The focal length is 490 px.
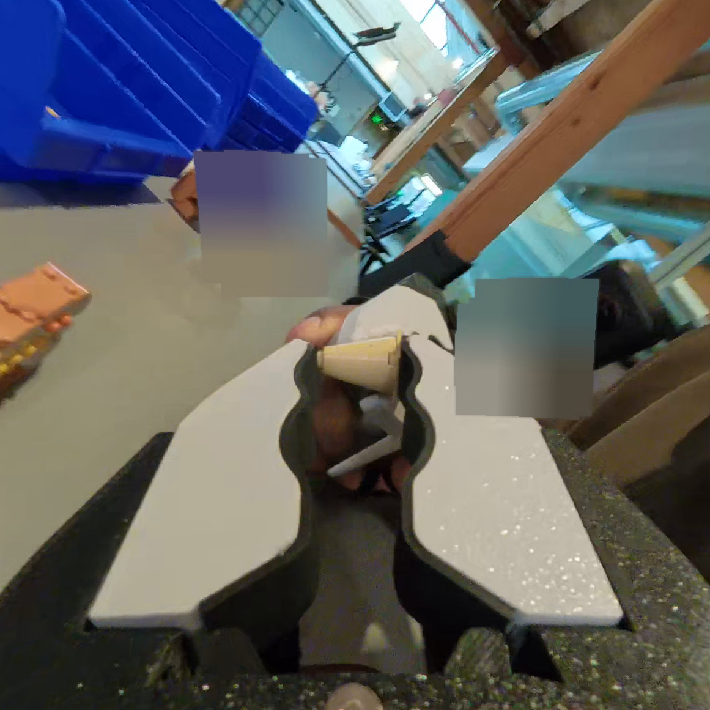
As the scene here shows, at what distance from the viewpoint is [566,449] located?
8.8 cm

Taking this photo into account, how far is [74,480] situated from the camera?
0.600ft

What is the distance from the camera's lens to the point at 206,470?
8.4 centimetres

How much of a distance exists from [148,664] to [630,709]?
2.15 inches

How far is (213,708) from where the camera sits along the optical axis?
0.159ft

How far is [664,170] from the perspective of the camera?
381.8 centimetres

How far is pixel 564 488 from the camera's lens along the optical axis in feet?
0.262

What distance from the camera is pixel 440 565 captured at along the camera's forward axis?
6.7cm

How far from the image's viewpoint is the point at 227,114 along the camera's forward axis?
611mm

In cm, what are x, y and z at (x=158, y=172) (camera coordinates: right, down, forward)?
(-15.8, -14.4, 40.6)

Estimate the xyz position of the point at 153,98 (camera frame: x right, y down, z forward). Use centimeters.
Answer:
(-17.1, -21.5, 43.2)

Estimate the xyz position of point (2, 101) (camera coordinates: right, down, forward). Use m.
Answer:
(-0.174, -0.123, 0.252)

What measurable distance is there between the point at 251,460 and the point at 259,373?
0.095ft

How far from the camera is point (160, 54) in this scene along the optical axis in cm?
42.4

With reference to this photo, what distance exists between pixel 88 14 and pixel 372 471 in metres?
0.439
